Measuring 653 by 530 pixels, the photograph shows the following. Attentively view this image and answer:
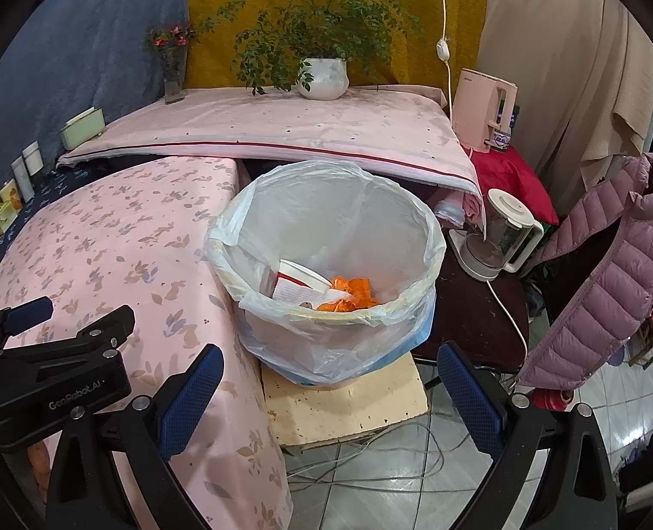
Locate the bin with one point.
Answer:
(420,315)

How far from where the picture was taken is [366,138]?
0.426 m

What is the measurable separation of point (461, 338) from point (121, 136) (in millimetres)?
1001

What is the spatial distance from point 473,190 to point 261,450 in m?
0.416

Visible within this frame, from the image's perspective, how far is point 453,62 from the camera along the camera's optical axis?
0.611 meters

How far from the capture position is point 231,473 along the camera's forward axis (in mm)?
123

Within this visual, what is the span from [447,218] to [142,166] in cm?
60.8

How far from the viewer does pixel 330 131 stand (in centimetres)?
44.4

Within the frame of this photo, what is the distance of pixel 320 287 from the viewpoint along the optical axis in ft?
1.341

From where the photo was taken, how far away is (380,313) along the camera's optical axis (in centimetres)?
19.4

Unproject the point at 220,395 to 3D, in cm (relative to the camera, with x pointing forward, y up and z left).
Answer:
(16.2, -9.2, 7.6)

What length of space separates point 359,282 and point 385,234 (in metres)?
0.101

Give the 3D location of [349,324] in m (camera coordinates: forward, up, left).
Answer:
(0.194, -0.044, -0.017)

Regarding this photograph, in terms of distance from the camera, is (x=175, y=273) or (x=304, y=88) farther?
(x=304, y=88)

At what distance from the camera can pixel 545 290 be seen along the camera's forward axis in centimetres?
56.4

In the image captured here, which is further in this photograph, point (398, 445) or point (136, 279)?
point (398, 445)

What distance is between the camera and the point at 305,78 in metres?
0.627
